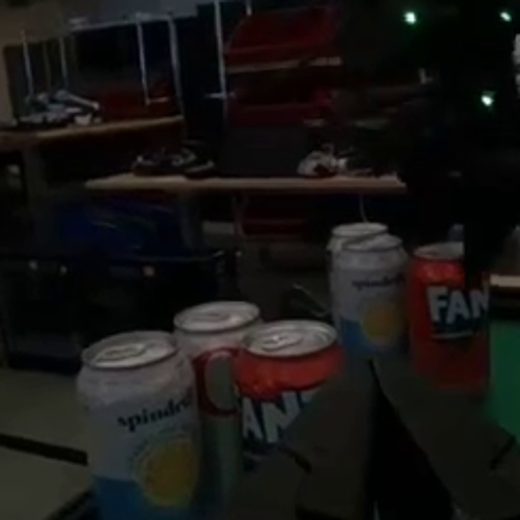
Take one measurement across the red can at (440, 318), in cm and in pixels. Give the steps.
Real size ≈ 6.1 cm
Edge pixels: (410, 320), (487, 317)
Size in pixels = sqrt((487 - 410)^2 + (320 - 317)^2) = 77 px
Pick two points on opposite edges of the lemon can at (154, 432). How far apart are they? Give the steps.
Real size ≈ 5.7 cm
Edge pixels: (90, 443), (197, 426)
Size in pixels = sqrt((197 - 90)^2 + (443 - 426)^2) = 108 px
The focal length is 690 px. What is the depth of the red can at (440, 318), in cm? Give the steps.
Distance from the camera = focal length * real size / size in pixels = 690 * 6.1 / 77 = 54.7 cm
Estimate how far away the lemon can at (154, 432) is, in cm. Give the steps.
Distance from the camera = focal length * real size / size in pixels = 690 * 5.7 / 108 = 36.4 cm
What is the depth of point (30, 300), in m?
3.100
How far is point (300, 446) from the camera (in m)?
0.073
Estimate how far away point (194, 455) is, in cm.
38.6
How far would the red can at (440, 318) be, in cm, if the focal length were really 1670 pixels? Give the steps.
Distance from the camera = focal length * real size / size in pixels = 1670 * 6.1 / 77 = 132.3 cm
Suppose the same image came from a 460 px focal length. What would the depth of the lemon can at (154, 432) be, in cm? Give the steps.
Distance from the camera = focal length * real size / size in pixels = 460 * 5.7 / 108 = 24.3 cm
